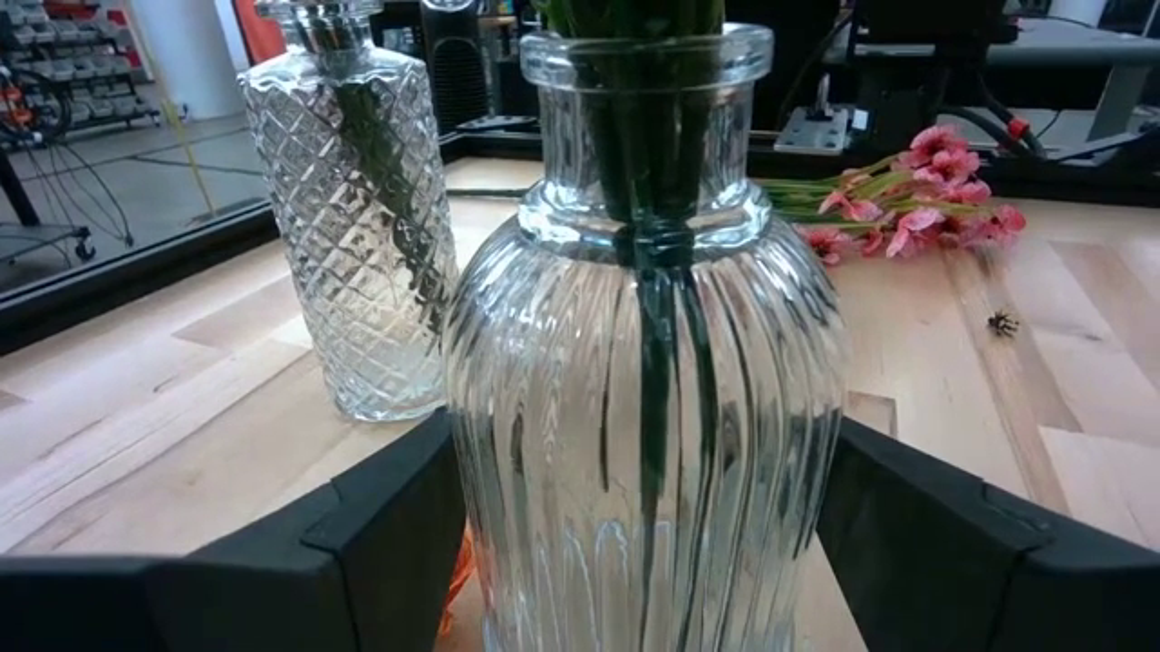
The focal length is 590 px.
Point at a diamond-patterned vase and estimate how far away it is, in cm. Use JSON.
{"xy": [354, 236], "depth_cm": 18.0}
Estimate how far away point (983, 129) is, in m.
0.421
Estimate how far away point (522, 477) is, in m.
0.082
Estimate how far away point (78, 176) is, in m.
3.455
